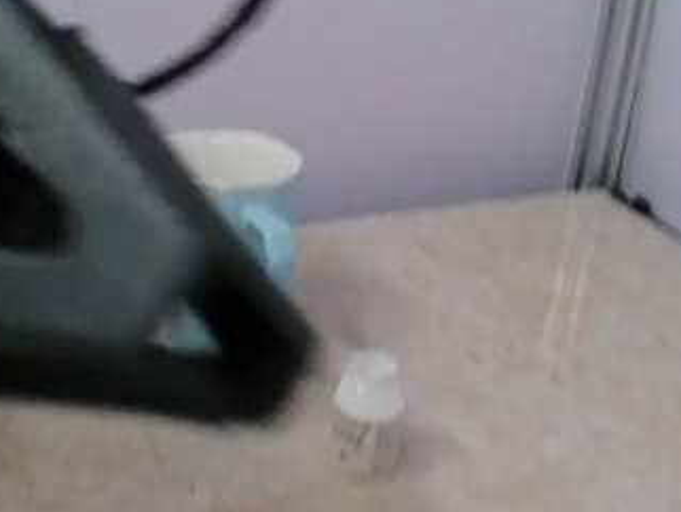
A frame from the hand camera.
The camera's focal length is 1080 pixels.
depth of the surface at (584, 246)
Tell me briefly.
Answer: About 785 millimetres from the camera.
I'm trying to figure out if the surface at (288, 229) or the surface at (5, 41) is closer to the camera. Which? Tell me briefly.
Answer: That would be the surface at (5, 41).
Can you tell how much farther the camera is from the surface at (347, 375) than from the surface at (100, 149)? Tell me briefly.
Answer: The surface at (347, 375) is 384 millimetres farther back.
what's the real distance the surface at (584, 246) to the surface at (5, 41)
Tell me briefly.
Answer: About 699 millimetres.
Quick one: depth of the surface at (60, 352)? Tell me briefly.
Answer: Somewhere near 119 millimetres.
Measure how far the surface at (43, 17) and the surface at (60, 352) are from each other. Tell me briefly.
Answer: I'd say 43 millimetres.
